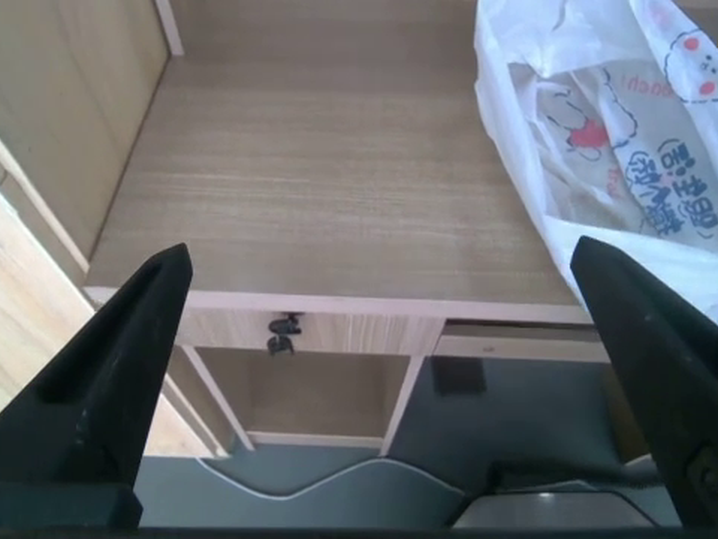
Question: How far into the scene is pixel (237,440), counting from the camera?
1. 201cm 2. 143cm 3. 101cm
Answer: 3

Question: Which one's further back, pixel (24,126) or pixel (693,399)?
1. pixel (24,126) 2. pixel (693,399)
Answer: 1

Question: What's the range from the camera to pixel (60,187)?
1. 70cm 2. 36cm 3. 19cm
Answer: 2

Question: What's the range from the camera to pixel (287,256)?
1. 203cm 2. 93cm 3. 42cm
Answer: 3

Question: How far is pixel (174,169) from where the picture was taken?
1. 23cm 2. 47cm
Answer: 2

